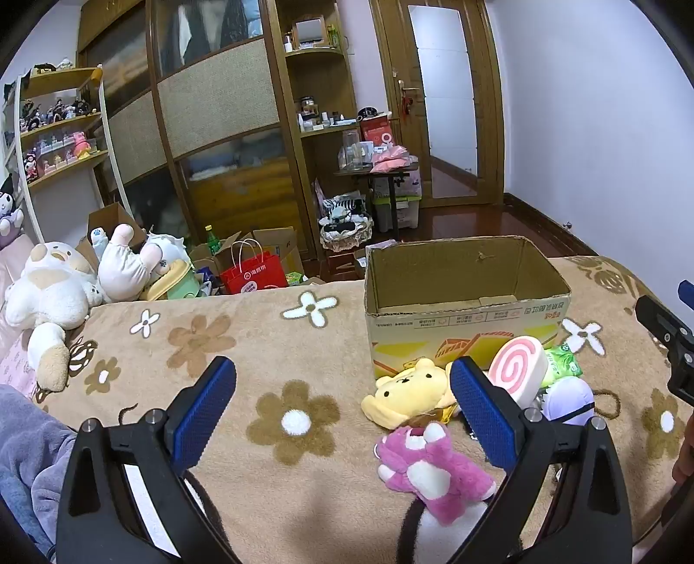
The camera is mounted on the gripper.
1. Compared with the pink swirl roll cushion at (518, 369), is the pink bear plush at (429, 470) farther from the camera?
No.
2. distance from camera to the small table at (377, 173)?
Roughly 1.075 meters from the viewpoint.
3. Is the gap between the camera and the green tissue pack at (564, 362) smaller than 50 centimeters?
Yes.
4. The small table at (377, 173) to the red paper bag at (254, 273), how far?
roughly 0.655 meters
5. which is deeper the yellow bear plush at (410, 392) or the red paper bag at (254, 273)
Farther: the red paper bag
